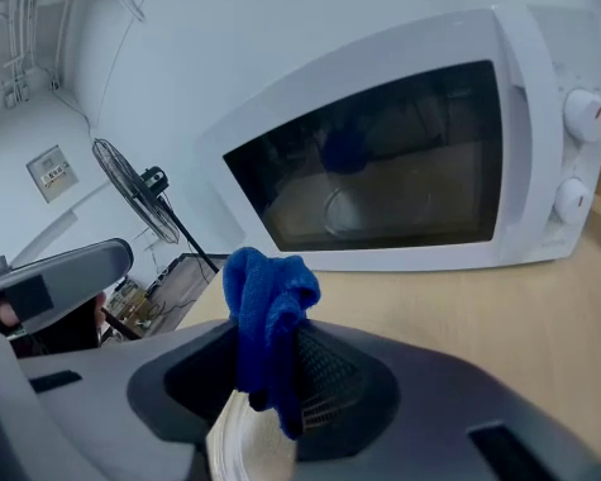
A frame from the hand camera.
What's the 3D distance the point at x=251, y=393 to the cloth near x=270, y=303? Tell me briefly. -> 5.7 cm
distance from camera to the cloth near x=270, y=303? Tell me briefly. -> Somewhere near 9.9 cm.
How far does the point at x=277, y=243 lie from the point of view of this shot? Tell me briefly. -> 28.8 cm.
Is the point at x=113, y=220 at less than 84 cm from the camera? (yes/no) -> No
What's the z-distance of the point at x=251, y=393 from the camera? Tell me briefly. -> Looks like 9.4 cm.
Find the depth of the point at x=309, y=112. Tell me briefly. -> Maybe 14.5 cm.
Along the viewing direction, how far away is the point at x=156, y=161? Answer in a sentence. -> The depth is 136.4 cm.
